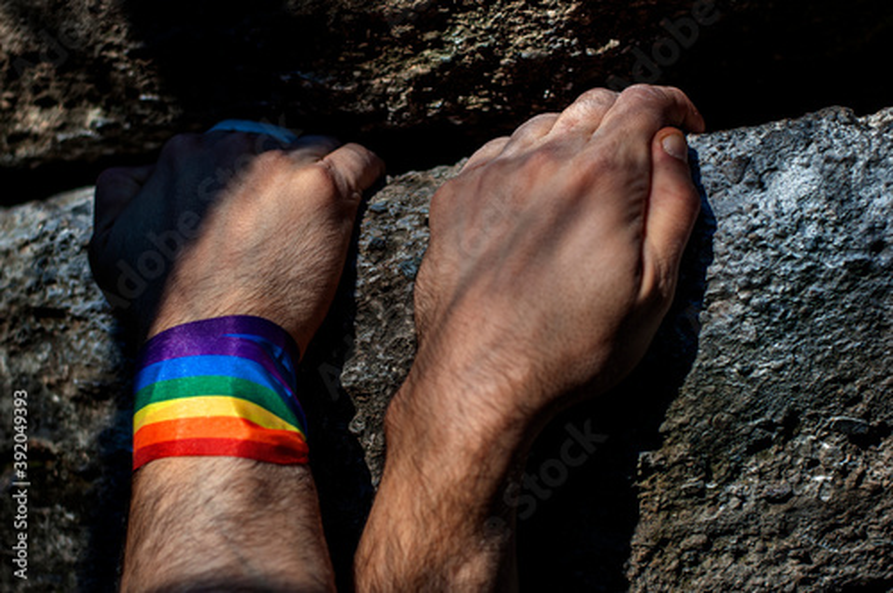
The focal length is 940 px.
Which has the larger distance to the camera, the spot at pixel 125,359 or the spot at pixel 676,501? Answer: Between the spot at pixel 125,359 and the spot at pixel 676,501, the more distant from the lens is the spot at pixel 125,359.
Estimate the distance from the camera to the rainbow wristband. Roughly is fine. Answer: The rainbow wristband has a depth from the camera of 37 cm.
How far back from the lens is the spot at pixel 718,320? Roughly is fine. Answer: Looking through the camera, the spot at pixel 718,320 is about 36 cm away.
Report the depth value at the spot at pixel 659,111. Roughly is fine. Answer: Along the camera's viewing axis, the spot at pixel 659,111 is 36 cm out.
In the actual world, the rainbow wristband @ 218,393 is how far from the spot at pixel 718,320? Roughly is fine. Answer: The estimated distance from the spot at pixel 718,320 to the rainbow wristband @ 218,393 is 20 cm.
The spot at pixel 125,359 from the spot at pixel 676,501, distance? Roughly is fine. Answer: The direct distance between the spot at pixel 125,359 and the spot at pixel 676,501 works out to 26 cm.
